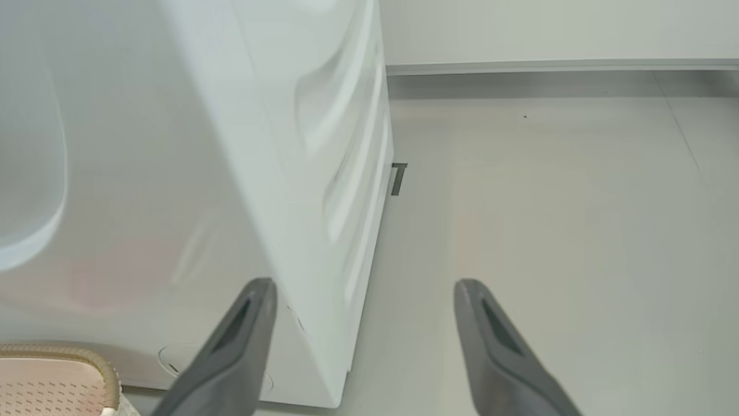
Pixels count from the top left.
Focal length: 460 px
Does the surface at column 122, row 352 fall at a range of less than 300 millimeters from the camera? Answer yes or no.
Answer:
no
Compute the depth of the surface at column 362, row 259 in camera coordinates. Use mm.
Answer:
542 millimeters or so.
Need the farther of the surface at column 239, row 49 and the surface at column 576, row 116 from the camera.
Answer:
I think the surface at column 576, row 116.
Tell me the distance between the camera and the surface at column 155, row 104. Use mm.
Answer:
That's 219 millimeters.
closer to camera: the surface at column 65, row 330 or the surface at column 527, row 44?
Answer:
The surface at column 65, row 330, by the look of it.
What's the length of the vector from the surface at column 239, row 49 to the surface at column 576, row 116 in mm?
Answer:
They're about 716 millimeters apart.
